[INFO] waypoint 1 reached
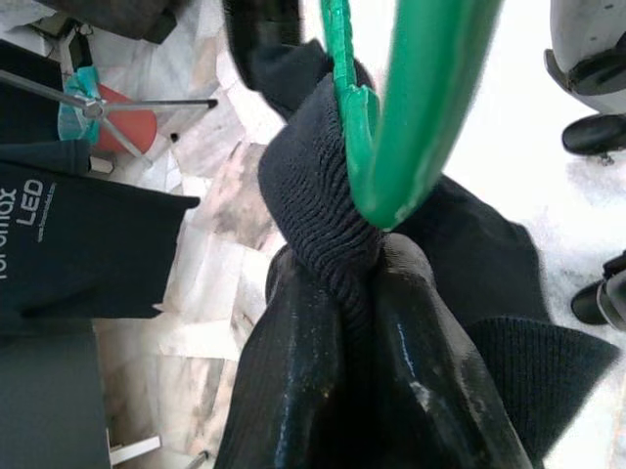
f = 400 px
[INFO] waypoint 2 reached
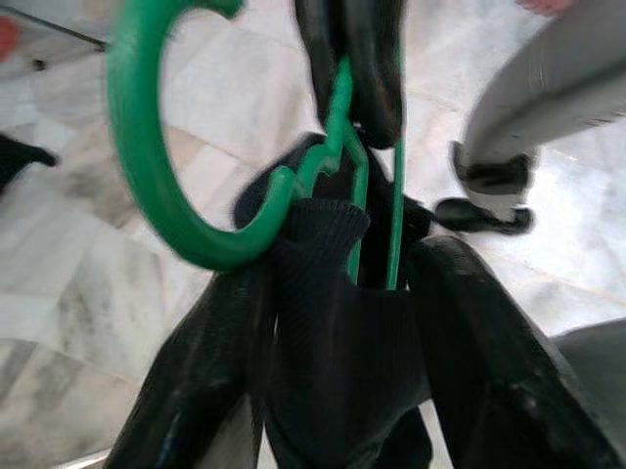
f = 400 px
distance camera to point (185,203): 6.2 cm
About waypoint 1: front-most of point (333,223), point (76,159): Point (333,223)
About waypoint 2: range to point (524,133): 33.4 cm
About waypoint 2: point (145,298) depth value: 97.1 cm
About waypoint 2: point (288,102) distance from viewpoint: 98.7 cm
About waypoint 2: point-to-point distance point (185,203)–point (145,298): 100.6 cm
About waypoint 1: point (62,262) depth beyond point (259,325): 87.0 cm
